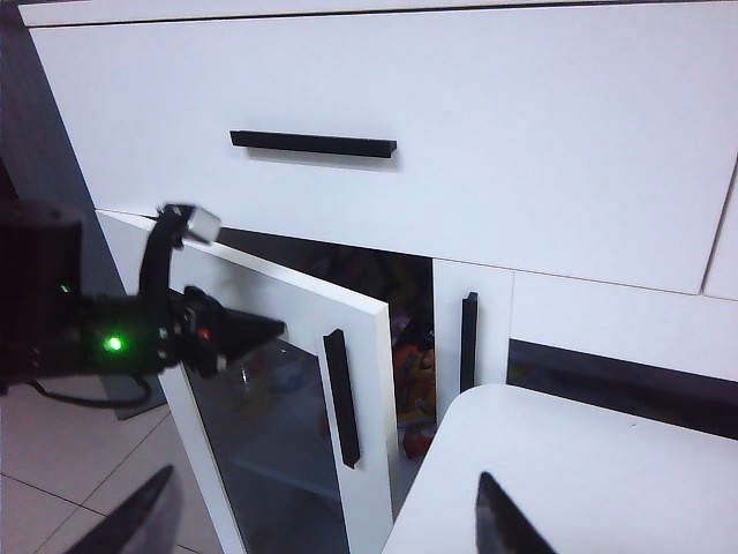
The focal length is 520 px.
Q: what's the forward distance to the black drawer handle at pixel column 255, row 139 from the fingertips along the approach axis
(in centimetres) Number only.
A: 36.9
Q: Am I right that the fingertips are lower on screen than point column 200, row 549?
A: no
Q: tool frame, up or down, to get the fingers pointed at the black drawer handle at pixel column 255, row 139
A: down
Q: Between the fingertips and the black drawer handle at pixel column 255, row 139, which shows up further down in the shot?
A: the fingertips
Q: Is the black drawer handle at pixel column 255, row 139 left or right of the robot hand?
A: left
